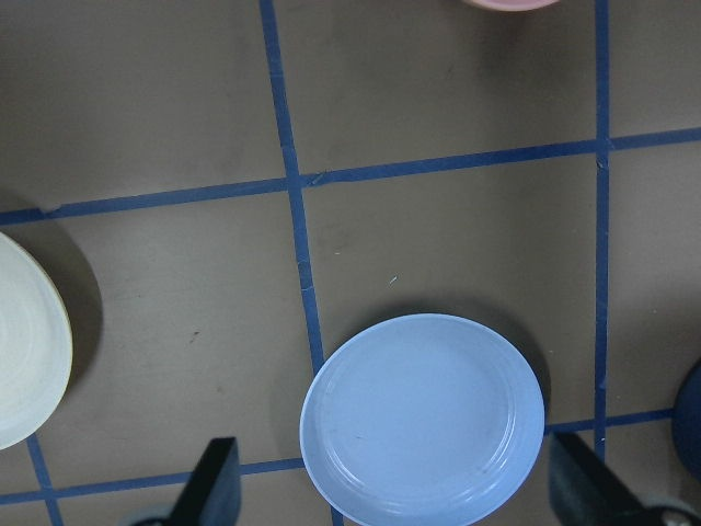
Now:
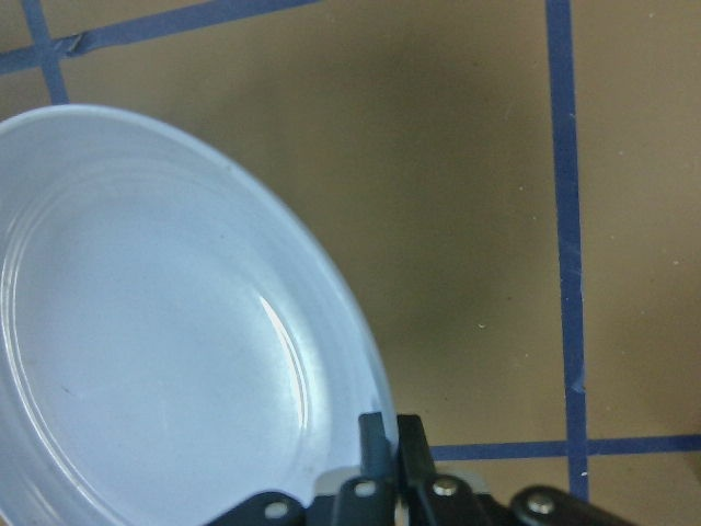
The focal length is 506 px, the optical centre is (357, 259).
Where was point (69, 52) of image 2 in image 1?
[312, 183]
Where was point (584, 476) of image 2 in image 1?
[603, 440]
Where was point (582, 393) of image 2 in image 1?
[604, 389]
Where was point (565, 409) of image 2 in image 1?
[594, 399]
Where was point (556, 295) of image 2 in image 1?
[593, 331]
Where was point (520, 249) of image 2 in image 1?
[575, 305]
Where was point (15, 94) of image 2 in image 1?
[265, 207]
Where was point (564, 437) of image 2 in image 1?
[593, 417]
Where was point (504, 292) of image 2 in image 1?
[565, 330]
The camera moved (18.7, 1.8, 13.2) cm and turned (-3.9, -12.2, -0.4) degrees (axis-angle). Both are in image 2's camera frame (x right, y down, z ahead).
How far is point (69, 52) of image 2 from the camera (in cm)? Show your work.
Match in image 1: (312, 183)
Lens distortion: small
Without the rotation = (312, 183) rotated by (3.9, 12.2, 0.4) degrees = (421, 147)
Shift in x = 421 - 69 = 352 px
Pixels from centre = 421 - 357 = 64 px
Depth = (focal length * move right - pixels from centre * move ahead) / shift = (506 * 18.7 - 64 * 13.2) / 352 = (9462.2 - 844.8) / 352 = 8617.4 / 352 = 24.5 cm
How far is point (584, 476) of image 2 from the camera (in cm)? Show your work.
Match in image 1: (603, 440)
Lens distortion: small
Without the rotation = (603, 440) rotated by (3.9, 12.2, 0.4) degrees = (744, 427)
Shift in x = 744 - 584 = 160 px
Pixels from centre = 744 - 357 = 387 px
Depth = (focal length * move right - pixels from centre * move ahead) / shift = (506 * 18.7 - 387 * 13.2) / 160 = (9462.2 - 5108.4) / 160 = 4353.8 / 160 = 27.2 cm
